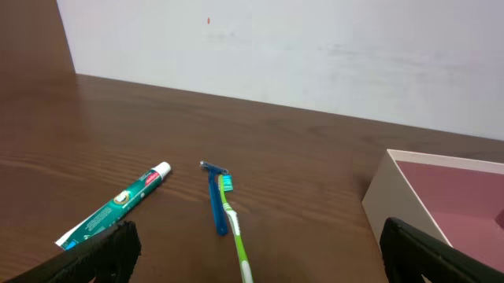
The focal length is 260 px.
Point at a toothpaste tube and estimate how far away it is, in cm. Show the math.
Position in the image: (104, 218)
Opposite edges: (110, 201), (121, 216)
Size in pixels = √((121 − 110)² + (216 − 201)²) = 19 px
Physical size ≈ 2.2 cm
Depth = focal length × physical size ÷ size in pixels = 260 × 2.2 ÷ 19 = 30.1 cm
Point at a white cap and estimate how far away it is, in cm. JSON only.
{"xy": [163, 168], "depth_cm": 34.6}
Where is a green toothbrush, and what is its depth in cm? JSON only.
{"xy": [224, 178], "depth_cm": 35.8}
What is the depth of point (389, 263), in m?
0.090
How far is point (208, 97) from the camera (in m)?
0.618
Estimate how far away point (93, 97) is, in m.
0.552
